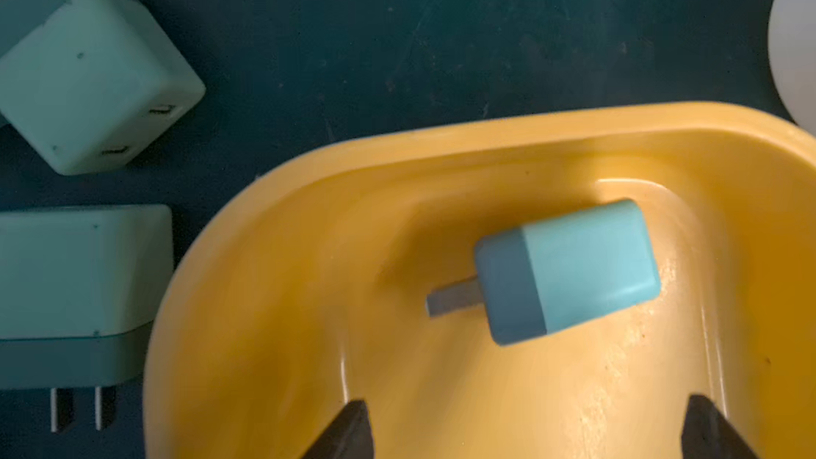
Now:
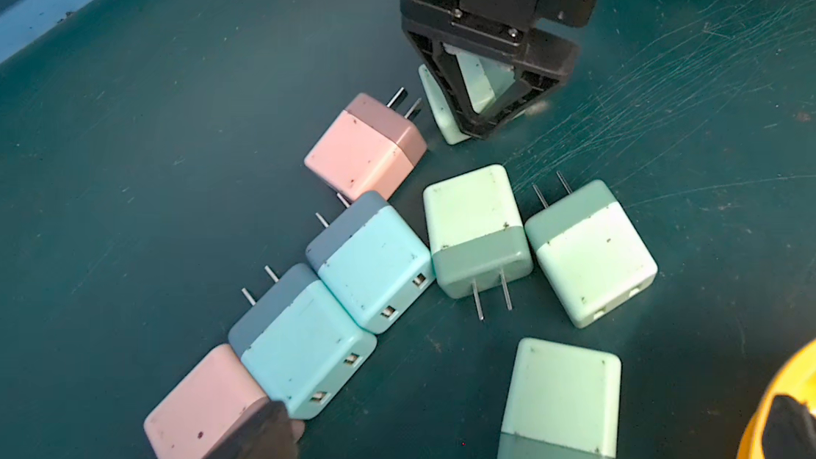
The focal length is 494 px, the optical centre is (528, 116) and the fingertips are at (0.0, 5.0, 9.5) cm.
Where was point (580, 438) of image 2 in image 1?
[76, 323]
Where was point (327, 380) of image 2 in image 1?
out of view
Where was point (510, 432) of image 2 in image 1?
out of view
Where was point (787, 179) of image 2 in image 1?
out of view
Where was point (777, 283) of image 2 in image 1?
[374, 62]
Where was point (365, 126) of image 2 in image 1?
out of view
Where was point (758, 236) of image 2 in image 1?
[351, 2]
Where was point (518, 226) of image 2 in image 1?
out of view
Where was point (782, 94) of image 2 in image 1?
out of view
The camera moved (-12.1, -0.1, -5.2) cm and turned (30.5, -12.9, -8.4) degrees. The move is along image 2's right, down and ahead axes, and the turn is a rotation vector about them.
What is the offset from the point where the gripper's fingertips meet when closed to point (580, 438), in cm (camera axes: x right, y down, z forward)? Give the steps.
In image 1: (76, 323)
Lens distortion: small
Without the rotation = (76, 323) rotated by (-30.5, 12.9, 8.4) degrees = (75, 575)
Disparity in x = 75 − 580 = -505 px
Pixels from centre = 75 − 528 = -453 px
Depth = (focal length × move right − pixels from centre × move ahead) ÷ disparity = (494 × (-12.1) − (-453) × (-5.2)) ÷ (-505) = (-5977.4 − 2355.6) ÷ (-505) = -8333 ÷ (-505) = 16.5 cm
Right of the camera ≈ 1.7 cm
Down from the camera ≈ 10.0 cm
From the fingertips = (right, down, depth) − fingertips = (1.7, 10.0, 16.5) − (0.0, 5.0, 9.5) = (1.7, 5.0, 7.0) cm
Would the fingertips close on that exact spot? no
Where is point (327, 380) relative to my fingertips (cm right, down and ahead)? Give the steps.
In image 1: out of view, so can't triangulate
Estimated depth ≈ 19.0 cm
Right of the camera ≈ -7.7 cm
Down from the camera ≈ 9.4 cm
From the fingertips = (right, down, depth) − fingertips = (-7.7, 9.4, 19.0) − (0.0, 5.0, 9.5) = (-7.7, 4.4, 9.5) cm
Would the fingertips close on that exact spot? no
